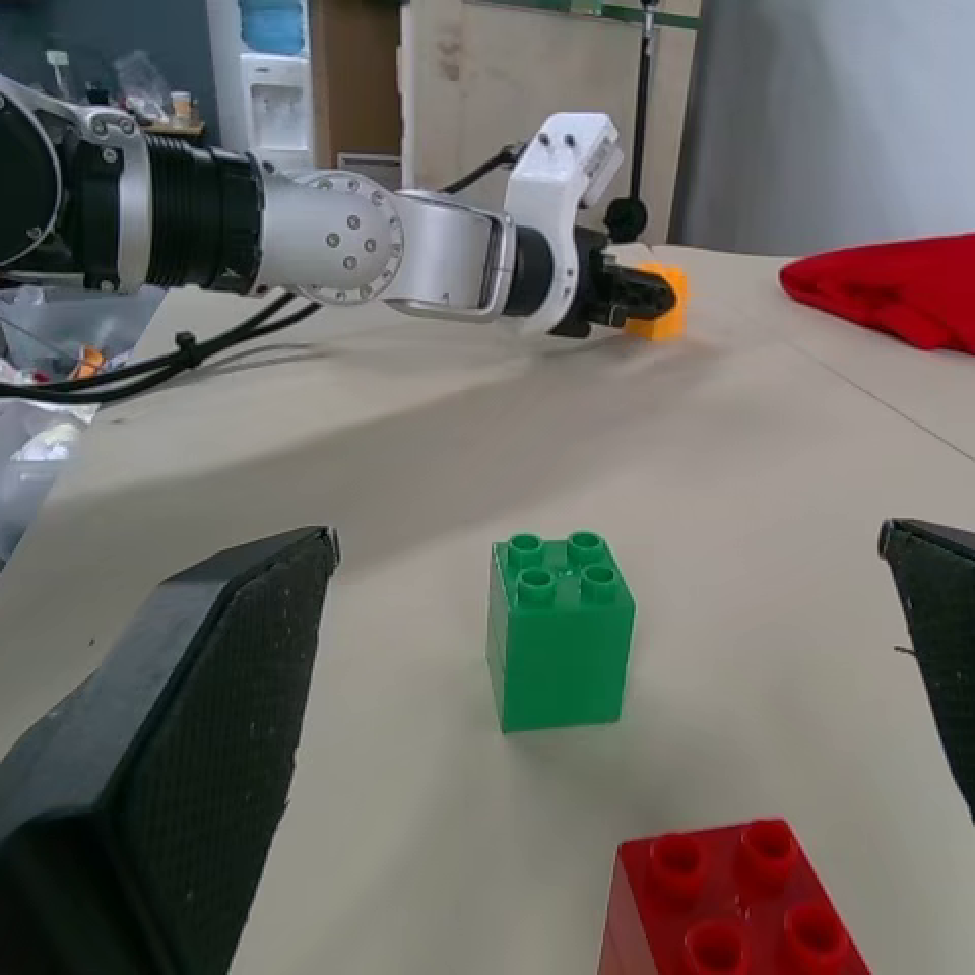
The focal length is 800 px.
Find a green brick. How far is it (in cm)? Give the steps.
Position in the image: (559, 594)
Edges: (561, 541), (561, 726)
Apparent size = 726 − 541 = 185 px
Physical size ≈ 4.8 cm
Depth = focal length × physical size / apparent size = 800 × 4.8 / 185 = 20.8 cm
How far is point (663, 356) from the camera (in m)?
0.490
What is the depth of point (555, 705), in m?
0.205
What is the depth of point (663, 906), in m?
0.125
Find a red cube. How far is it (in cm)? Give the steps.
Position in the image: (713, 902)
Edges: (610, 897), (827, 897)
Apparent size = 827 − 610 = 217 px
Physical size ≈ 3.6 cm
Depth = focal length × physical size / apparent size = 800 × 3.6 / 217 = 13.3 cm
